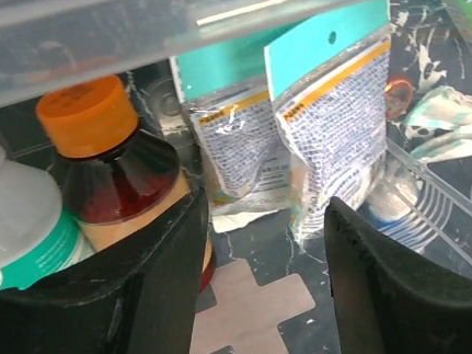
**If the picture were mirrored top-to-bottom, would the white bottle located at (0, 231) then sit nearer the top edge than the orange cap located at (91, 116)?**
Yes

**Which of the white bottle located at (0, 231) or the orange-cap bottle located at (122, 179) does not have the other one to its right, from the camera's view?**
The orange-cap bottle

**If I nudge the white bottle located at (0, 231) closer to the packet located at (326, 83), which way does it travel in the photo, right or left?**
Right

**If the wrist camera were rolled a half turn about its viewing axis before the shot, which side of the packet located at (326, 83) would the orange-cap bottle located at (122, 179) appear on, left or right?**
Right

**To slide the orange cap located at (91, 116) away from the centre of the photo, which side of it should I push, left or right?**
Right

